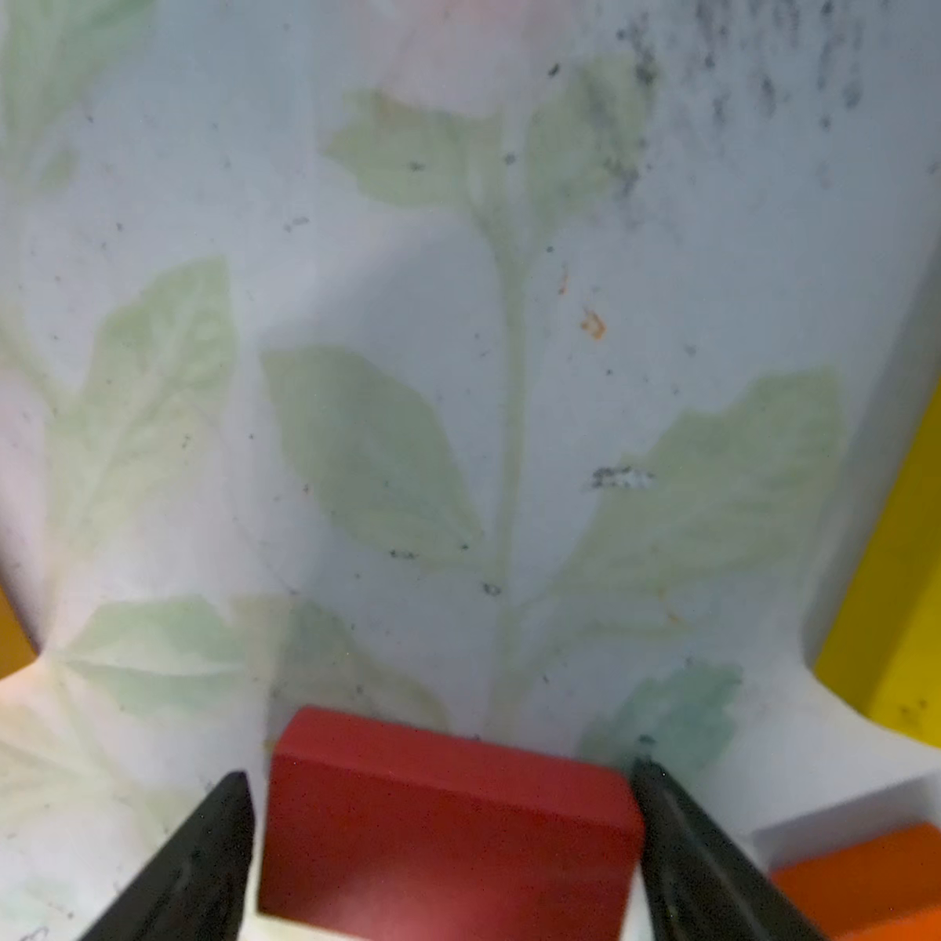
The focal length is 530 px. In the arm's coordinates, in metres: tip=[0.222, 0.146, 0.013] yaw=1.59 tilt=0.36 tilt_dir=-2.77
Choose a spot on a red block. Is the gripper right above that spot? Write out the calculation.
Red block: pixel (450, 822)
Spot straight below the gripper: (447, 784)
Offset right in the picture ≈ 0.001 m
Offset up in the picture ≈ 0.002 m
Picture right, in the arm's axes = (cos(yaw), sin(yaw)) = (cos(1.59), sin(1.59)) = (-0.019, 1.000)
Picture up, in the arm's axes = (-sin(yaw), cos(yaw)) = (-1.000, -0.019)
Move = offset right × picture right + offset up × picture up = 0.001 × (-0.019, 1.000) + 0.002 × (-1.000, -0.019) = (-0.002, 0.001) m
New position = tip + move = (0.222, 0.146) + (-0.002, 0.001) = (0.220, 0.147) m
Distance to move = √((-0.002)² + 0.001²) = 0.002 m
Lined up (within 0.02 m)? 0.002 < 0.02, so yes
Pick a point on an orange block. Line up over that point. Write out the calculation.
Orange block: pixel (891, 885)
Spot straight below the gripper: (447, 784)
Offset right in the picture ≈ 0.071 m
Offset up in the picture ≈ -0.007 m
Picture right, in the arm's axes = (cos(yaw), sin(yaw)) = (cos(1.59), sin(1.59)) = (-0.019, 1.000)
Picture up, in the arm's axes = (-sin(yaw), cos(yaw)) = (-1.000, -0.019)
Move = offset right × picture right + offset up × picture up = 0.071 × (-0.019, 1.000) + (-0.007) × (-1.000, -0.019) = (0.006, 0.071) m
New position = tip + move = (0.222, 0.146) + (0.006, 0.071) = (0.228, 0.217) m
Distance to move = √(0.006² + 0.071²) = 0.071 m
Lined up to begin with (within 0.02 m)? 0.071 ≥ 0.02, so no
